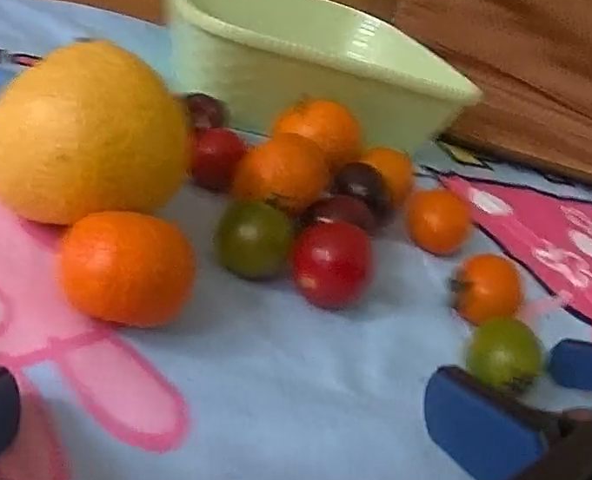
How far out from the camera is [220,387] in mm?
179

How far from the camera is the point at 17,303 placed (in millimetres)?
173

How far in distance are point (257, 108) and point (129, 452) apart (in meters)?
0.203

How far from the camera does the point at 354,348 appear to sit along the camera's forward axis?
0.706ft

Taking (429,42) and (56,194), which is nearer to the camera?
(56,194)

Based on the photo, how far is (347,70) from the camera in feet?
0.988

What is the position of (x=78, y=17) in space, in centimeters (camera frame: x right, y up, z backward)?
(-14.0, 14.6, -38.8)

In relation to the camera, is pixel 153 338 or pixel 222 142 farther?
pixel 222 142

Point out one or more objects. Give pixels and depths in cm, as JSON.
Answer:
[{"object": "empty light green dish", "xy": [302, 65], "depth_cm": 29.5}, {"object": "big yellow citrus", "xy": [85, 135], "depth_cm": 17.2}, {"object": "lone green tomato", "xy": [503, 351], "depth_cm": 20.9}, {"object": "tangerine", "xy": [127, 267], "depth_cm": 16.5}, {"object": "brown cushion", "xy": [546, 27], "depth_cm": 56.0}]

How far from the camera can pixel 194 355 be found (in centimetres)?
18.5

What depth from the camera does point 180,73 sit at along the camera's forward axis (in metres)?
0.341

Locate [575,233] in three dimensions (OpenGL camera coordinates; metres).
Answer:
(0.174, 0.003, -0.378)

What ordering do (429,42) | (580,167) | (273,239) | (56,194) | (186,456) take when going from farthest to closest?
(429,42) > (580,167) > (273,239) > (56,194) > (186,456)

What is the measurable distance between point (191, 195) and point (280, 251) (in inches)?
2.19

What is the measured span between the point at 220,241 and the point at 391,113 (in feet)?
0.492

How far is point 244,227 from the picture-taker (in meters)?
0.216

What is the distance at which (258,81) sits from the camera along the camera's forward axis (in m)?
0.300
